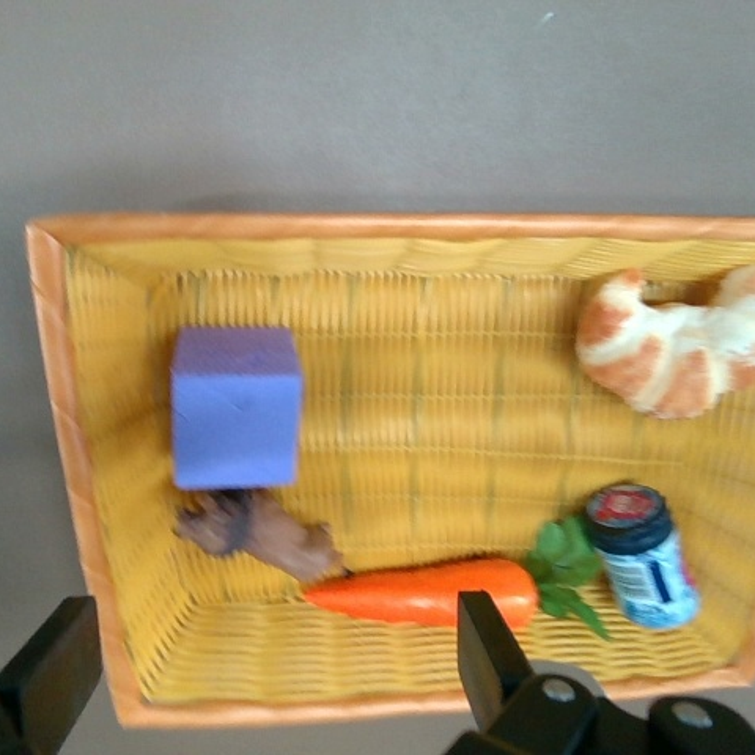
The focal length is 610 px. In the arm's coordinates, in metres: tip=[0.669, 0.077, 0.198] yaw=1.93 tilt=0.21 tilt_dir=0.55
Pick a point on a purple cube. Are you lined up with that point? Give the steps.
Purple cube: pixel (235, 376)
Spot straight below the gripper: (283, 418)
Offset right in the image ≈ -0.022 m
Offset up in the image ≈ 0.022 m
Image right, in the arm's axes = (cos(yaw), sin(yaw)) = (cos(1.93), sin(1.93)) = (-0.352, 0.936)
Image up, in the arm's axes = (-sin(yaw), cos(yaw)) = (-0.936, -0.352)
Move = offset right × image right + offset up × image up = -0.022 × (-0.352, 0.936) + 0.022 × (-0.936, -0.352) = (-0.013, -0.028) m
New position = tip + move = (0.669, 0.077) + (-0.013, -0.028) = (0.656, 0.049) m
Distance to move = √((-0.013)² + (-0.028)²) = 0.031 m
Lined up (within 0.02 m)? 0.031 ≥ 0.02, so no
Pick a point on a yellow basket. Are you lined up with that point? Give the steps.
Yellow basket: pixel (455, 431)
Spot straight below the gripper: (283, 418)
Offset right in the image ≈ 0.103 m
Offset up in the image ≈ -0.040 m
Image right, in the arm's axes = (cos(yaw), sin(yaw)) = (cos(1.93), sin(1.93)) = (-0.352, 0.936)
Image up, in the arm's axes = (-sin(yaw), cos(yaw)) = (-0.936, -0.352)
Move = offset right × image right + offset up × image up = 0.103 × (-0.352, 0.936) + (-0.040) × (-0.936, -0.352) = (0.001, 0.110) m
New position = tip + move = (0.669, 0.077) + (0.001, 0.110) = (0.670, 0.187) m
Distance to move = √(0.001² + 0.110²) = 0.110 m
Lined up (within 0.02 m)? 0.110 ≥ 0.02, so no
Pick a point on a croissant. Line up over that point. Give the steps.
Croissant: pixel (669, 357)
Spot straight below the gripper: (283, 418)
Offset right in the image ≈ 0.201 m
Offset up in the image ≈ 0.017 m
Image right, in the arm's axes = (cos(yaw), sin(yaw)) = (cos(1.93), sin(1.93)) = (-0.352, 0.936)
Image up, in the arm's axes = (-sin(yaw), cos(yaw)) = (-0.936, -0.352)
Move = offset right × image right + offset up × image up = 0.201 × (-0.352, 0.936) + 0.017 × (-0.936, -0.352) = (-0.087, 0.182) m
New position = tip + move = (0.669, 0.077) + (-0.087, 0.182) = (0.582, 0.259) m
Distance to move = √((-0.087)² + 0.182²) = 0.202 m
Already lined up (within 0.02 m)? 0.202 ≥ 0.02, so no
